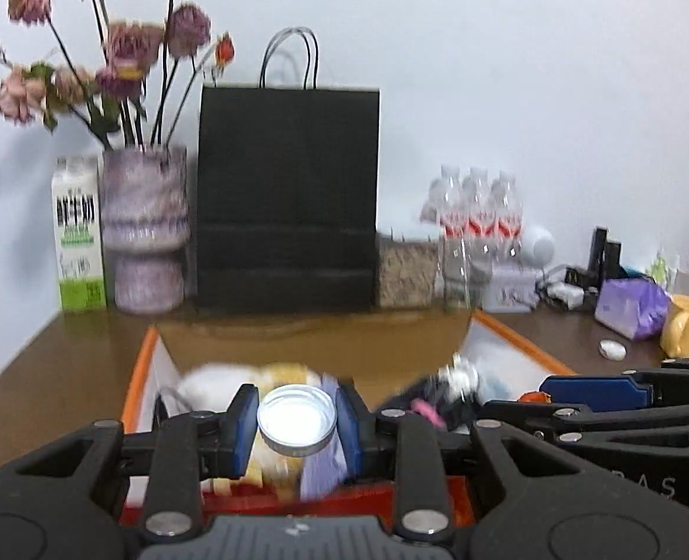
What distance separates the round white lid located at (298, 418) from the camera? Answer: Approximately 14.5cm.
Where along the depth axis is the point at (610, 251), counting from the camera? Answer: Approximately 81.7cm.
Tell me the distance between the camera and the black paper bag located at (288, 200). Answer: Approximately 59.2cm.
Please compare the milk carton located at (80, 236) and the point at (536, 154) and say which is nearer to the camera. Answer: The milk carton located at (80, 236).
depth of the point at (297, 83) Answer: Approximately 65.2cm.
